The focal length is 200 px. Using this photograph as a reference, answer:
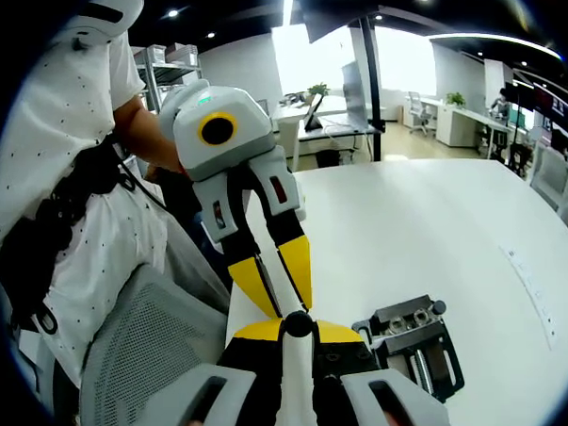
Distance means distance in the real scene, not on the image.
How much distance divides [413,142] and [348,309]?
3943 millimetres

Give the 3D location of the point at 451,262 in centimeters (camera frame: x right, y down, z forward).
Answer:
(30.9, 8.8, 26.2)

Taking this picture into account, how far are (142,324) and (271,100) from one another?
15.467 ft

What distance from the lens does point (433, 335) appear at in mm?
152

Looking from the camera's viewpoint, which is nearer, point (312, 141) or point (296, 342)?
point (296, 342)

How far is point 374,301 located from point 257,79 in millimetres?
4765

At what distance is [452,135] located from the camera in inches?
105.35

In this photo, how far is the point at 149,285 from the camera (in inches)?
8.18

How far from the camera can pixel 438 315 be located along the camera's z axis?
0.165m

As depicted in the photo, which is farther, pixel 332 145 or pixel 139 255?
pixel 332 145

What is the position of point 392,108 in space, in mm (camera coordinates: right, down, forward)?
(2670, -2664, 3970)

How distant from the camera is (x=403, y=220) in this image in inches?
14.95

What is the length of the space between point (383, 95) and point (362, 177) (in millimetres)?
4796

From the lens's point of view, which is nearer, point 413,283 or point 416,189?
point 413,283

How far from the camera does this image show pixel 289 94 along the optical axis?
3.475 meters

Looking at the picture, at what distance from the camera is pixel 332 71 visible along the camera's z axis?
3.490 m

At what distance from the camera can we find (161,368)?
0.162 meters
